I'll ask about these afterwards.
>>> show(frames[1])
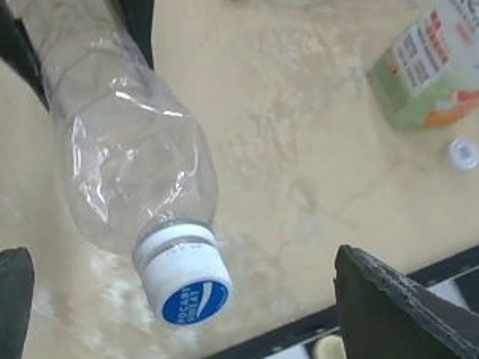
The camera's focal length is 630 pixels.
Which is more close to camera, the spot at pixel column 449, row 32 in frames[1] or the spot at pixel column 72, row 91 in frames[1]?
spot at pixel column 72, row 91 in frames[1]

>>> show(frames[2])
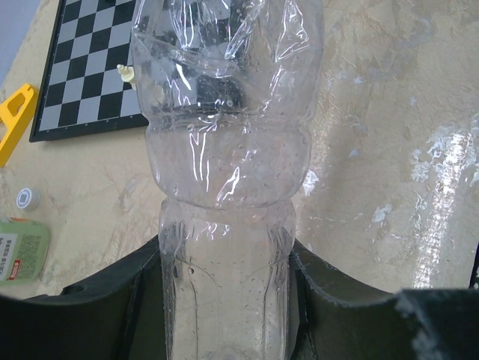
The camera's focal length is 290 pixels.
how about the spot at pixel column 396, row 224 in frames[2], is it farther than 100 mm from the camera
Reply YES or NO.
YES

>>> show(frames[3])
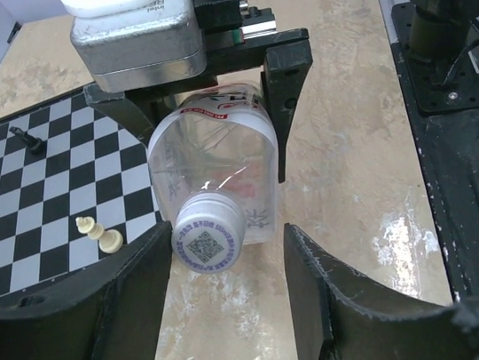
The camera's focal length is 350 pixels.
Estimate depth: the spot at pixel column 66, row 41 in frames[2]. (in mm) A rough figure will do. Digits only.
433

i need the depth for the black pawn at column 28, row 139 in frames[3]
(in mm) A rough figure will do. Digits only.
477

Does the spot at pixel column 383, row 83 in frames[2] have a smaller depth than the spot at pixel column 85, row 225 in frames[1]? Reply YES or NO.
NO

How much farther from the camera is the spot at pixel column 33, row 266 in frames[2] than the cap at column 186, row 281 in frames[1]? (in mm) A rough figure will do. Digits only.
147

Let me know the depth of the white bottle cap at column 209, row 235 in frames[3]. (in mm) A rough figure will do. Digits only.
139

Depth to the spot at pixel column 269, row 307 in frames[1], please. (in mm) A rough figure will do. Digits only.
462

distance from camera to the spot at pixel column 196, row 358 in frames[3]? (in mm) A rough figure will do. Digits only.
324

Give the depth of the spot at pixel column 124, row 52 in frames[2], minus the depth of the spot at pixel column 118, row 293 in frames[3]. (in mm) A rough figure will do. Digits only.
293

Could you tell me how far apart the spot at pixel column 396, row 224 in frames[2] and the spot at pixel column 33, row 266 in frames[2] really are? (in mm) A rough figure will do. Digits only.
409

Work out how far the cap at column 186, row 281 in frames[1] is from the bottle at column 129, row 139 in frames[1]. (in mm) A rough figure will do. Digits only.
65

